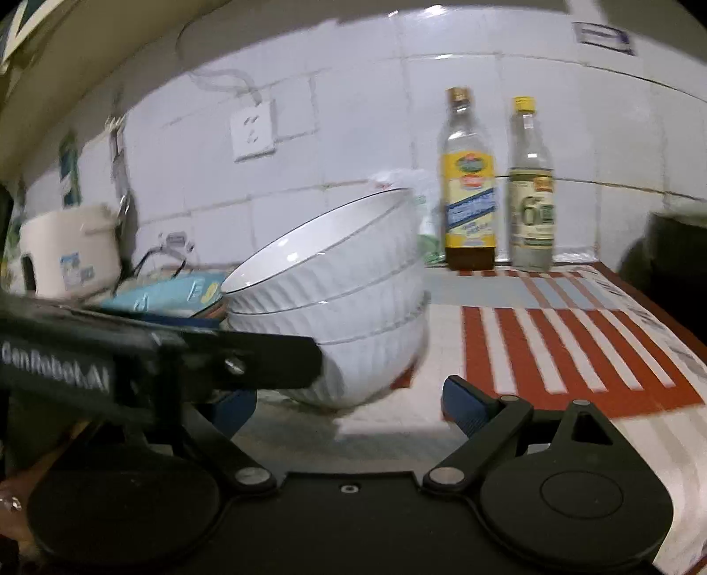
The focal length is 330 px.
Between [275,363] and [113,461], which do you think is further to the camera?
[275,363]

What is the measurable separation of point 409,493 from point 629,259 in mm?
570

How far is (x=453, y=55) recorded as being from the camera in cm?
37.9

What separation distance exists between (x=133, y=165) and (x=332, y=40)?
537 millimetres

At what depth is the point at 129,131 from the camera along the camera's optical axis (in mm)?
580

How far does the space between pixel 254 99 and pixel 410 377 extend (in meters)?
0.544

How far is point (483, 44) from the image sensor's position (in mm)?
356

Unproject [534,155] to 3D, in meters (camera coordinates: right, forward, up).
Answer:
(0.251, 0.359, 0.204)

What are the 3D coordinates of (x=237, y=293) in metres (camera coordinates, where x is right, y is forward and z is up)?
(-0.049, 0.138, 0.006)

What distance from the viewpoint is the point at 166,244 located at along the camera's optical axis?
25.98 inches

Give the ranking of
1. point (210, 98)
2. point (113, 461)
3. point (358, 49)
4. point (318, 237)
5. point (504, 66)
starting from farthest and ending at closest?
point (210, 98) > point (358, 49) > point (504, 66) > point (318, 237) > point (113, 461)

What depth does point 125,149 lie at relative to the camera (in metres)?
0.602

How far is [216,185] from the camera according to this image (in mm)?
573

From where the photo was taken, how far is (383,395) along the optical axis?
0.643 ft

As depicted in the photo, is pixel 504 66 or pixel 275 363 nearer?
pixel 275 363

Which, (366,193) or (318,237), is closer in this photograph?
(318,237)

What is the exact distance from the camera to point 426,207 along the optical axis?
45.0 centimetres

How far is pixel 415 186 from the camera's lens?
1.512 feet

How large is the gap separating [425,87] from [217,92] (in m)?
0.387

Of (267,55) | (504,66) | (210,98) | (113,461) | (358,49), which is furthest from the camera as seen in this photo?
(210,98)

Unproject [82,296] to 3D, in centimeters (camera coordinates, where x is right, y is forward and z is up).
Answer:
(-57.4, 54.1, 2.4)

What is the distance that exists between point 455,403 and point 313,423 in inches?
3.39

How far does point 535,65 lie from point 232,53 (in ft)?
1.749
